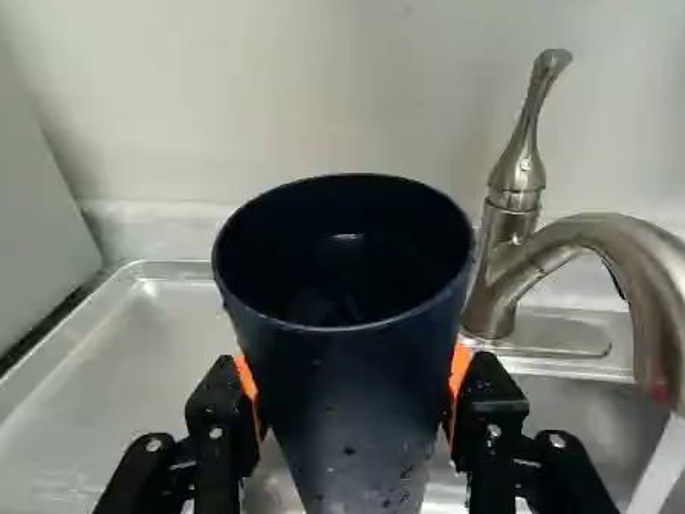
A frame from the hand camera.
Operator: What is the Euclidean distance between the surface at (0,107) and the surface at (83,106)? Answer in centimetres.
Robot: 8.8 cm
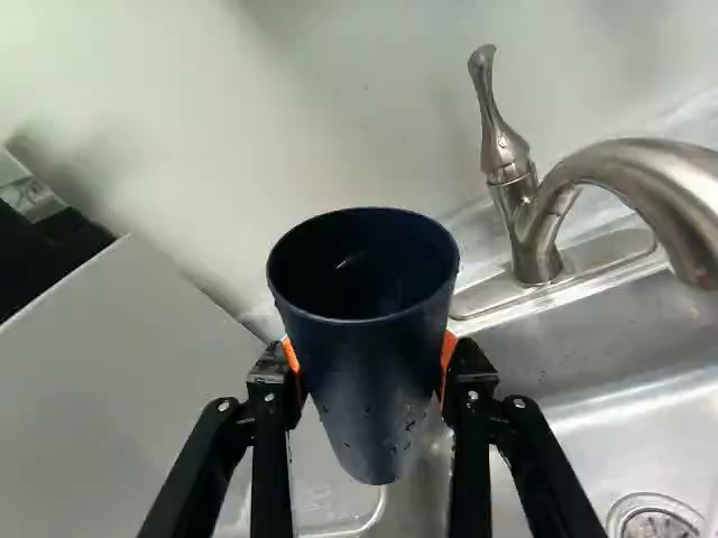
Operator: What is the Euclidean distance between the surface at (94,139) and the surface at (215,234)? Answer in centimetres.
Robot: 20.0 cm
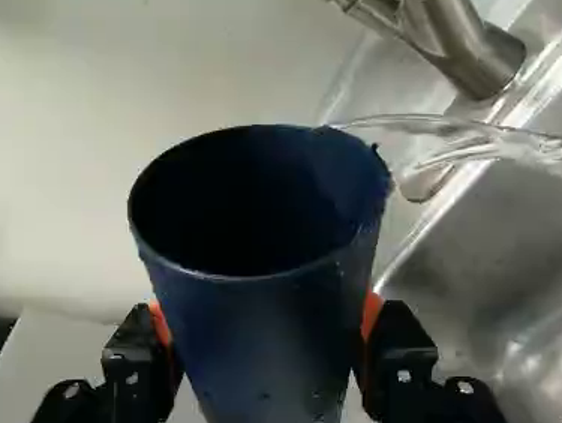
Operator: What is the Euclidean distance between the surface at (541,264) and the surface at (77,246)? Answer in centimetres.
Robot: 54.5 cm
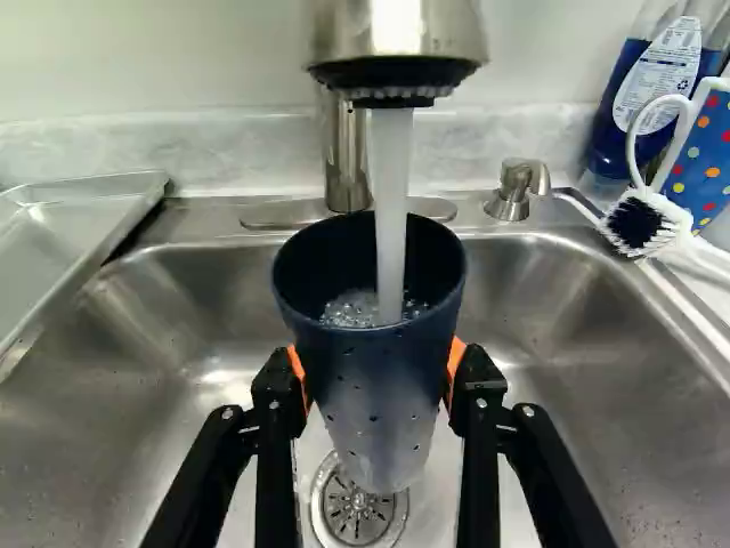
Operator: What is the Euclidean distance between the surface at (626,66) and the surface at (398,478)? Answer in centimetres.
Robot: 44.7 cm
